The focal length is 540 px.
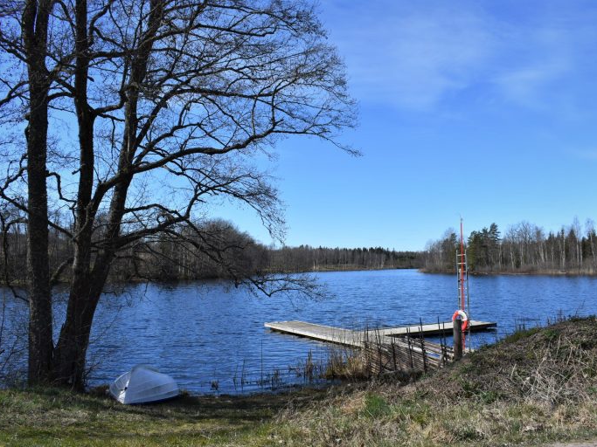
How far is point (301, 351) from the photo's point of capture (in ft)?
71.9

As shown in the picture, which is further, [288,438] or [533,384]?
[533,384]

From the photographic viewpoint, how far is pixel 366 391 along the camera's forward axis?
9651 mm

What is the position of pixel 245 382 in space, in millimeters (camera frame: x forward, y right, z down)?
(16424, -1607, 4814)

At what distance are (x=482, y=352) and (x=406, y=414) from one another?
3.69 m

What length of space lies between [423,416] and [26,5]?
931 cm

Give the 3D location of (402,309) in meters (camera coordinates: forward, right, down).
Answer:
(37.69, 7.26, 6.01)

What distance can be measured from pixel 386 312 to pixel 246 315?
929cm

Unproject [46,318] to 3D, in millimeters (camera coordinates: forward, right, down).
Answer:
(11536, -5281, 1991)

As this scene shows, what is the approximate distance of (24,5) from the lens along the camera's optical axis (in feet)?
30.9

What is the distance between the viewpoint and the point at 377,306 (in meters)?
39.6

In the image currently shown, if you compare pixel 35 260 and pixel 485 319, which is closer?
pixel 35 260

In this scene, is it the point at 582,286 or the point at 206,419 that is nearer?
the point at 206,419

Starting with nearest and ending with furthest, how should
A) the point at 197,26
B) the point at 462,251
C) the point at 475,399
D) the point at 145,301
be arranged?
the point at 475,399, the point at 197,26, the point at 462,251, the point at 145,301

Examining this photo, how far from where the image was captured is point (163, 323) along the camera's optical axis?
101 ft

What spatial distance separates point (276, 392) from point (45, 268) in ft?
22.8

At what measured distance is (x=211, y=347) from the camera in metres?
23.0

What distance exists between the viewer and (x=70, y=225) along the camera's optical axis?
12.3 m

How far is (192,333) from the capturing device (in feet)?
87.8

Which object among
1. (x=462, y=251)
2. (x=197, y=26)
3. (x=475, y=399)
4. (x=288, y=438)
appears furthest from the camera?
(x=462, y=251)

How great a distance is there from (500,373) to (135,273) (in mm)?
8728

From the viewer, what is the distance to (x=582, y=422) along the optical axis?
18.5ft

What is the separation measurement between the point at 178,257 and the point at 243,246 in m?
1.58
